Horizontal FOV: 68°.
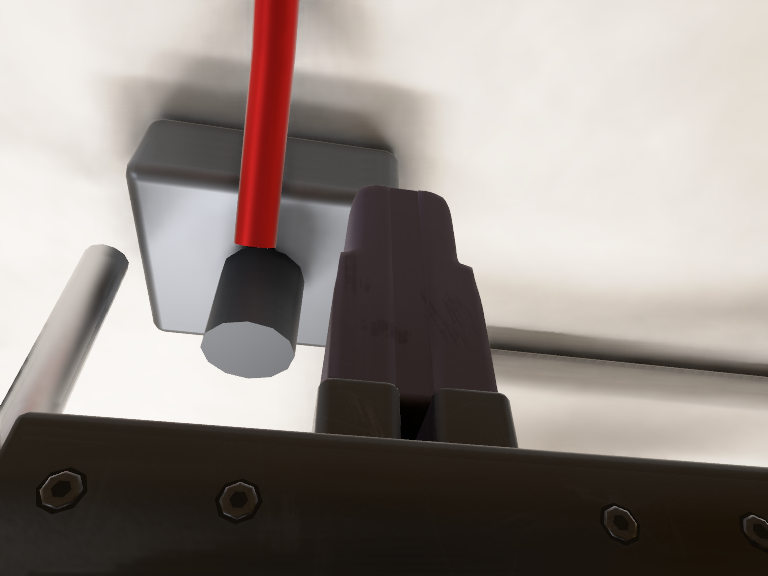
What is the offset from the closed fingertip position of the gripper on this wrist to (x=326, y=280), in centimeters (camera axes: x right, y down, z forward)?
(-3.2, 0.4, 17.3)

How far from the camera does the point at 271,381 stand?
0.456 m

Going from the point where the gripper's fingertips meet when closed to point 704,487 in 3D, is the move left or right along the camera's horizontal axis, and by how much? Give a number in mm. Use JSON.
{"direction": "right", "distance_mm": 39}

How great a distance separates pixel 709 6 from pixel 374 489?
0.282m

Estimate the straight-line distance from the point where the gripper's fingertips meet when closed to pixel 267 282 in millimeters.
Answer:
152

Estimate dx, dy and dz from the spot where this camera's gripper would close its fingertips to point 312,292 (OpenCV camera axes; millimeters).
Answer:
(-40, 10, 180)

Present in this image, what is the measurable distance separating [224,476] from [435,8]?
24.3 centimetres

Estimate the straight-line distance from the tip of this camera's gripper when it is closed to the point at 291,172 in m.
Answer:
0.154

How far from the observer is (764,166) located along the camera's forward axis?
313 millimetres

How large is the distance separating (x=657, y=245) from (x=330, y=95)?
8.74 inches

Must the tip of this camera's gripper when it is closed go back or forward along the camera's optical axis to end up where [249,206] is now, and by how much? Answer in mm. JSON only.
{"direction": "forward", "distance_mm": 104}

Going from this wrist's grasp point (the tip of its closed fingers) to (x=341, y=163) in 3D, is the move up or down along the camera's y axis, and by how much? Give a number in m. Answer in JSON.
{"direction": "up", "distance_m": 0.054}

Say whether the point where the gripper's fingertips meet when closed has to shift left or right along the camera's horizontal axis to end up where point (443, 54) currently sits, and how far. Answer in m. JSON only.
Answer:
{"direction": "right", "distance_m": 0.027}

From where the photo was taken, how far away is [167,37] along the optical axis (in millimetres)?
261

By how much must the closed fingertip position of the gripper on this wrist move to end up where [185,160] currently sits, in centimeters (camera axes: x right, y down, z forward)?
(-9.3, -5.1, 13.2)

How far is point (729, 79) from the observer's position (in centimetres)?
27.7

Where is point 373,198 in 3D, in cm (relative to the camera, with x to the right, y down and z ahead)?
(-0.2, -1.8, 11.2)

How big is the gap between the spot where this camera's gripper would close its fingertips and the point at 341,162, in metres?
0.163

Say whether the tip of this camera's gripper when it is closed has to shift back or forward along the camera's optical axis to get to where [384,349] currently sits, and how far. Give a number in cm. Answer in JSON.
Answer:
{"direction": "back", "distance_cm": 4.6}

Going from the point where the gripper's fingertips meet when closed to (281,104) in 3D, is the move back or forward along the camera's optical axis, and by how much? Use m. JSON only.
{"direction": "forward", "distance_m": 0.101}
